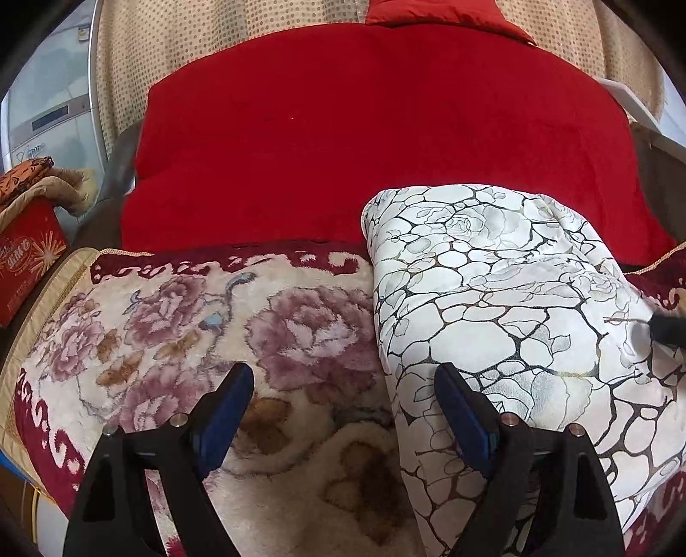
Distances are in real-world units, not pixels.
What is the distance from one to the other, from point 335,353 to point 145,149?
730mm

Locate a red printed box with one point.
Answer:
[26, 262]

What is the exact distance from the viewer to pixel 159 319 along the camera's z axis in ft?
0.904

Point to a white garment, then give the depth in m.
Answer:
[493, 300], 0.129 m

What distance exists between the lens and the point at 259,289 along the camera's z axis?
29.4 centimetres

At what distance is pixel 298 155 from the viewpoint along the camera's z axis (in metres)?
0.410

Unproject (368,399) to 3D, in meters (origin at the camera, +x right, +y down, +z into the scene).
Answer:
(0.021, 0.083, 0.193)

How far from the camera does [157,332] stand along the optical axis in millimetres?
256

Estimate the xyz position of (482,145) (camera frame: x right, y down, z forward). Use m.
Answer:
(0.249, -0.263, 0.362)

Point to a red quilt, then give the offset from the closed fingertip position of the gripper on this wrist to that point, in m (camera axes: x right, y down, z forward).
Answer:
(365, 142), offset (0.041, -0.293, 0.263)

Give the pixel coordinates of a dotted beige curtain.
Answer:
[203, 27]

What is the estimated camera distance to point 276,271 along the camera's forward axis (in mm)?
322

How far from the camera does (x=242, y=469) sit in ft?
0.474

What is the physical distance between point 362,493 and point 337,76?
0.617 meters

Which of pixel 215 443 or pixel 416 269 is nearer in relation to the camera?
pixel 215 443

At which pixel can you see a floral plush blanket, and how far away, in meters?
[193,343], 0.237 meters

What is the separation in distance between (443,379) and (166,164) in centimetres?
69.2

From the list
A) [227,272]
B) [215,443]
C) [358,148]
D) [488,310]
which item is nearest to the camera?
[215,443]

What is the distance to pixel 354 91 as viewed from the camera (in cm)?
38.9

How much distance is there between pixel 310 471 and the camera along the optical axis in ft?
0.487

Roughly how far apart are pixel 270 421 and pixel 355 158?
15.62 inches

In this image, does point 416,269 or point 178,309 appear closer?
point 416,269
